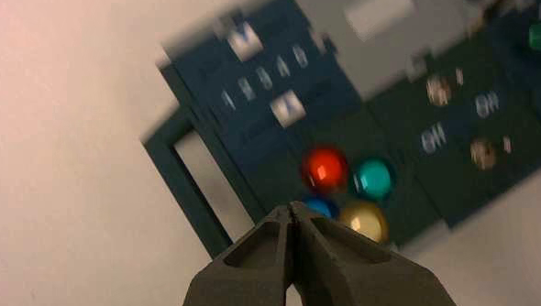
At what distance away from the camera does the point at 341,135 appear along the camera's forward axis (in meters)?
0.274

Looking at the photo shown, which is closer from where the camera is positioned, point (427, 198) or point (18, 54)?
point (427, 198)

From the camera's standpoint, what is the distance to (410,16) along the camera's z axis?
28.5 cm

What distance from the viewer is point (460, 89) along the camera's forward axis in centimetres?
28.0

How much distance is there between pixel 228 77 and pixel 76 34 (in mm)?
185

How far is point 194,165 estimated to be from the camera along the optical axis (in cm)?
34.0

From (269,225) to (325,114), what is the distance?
0.177 meters

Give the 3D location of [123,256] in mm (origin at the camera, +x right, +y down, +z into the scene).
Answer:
(-128, 90, 343)

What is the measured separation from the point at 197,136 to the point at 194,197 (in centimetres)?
8.8

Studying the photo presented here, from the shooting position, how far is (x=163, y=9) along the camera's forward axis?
0.370 m

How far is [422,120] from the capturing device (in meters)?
0.277

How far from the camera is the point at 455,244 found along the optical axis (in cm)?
34.8

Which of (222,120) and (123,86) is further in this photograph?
(123,86)

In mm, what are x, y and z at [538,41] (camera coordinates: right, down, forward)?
(179, -75, 265)

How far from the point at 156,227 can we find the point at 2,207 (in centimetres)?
13.9

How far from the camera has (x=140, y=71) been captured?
362 mm
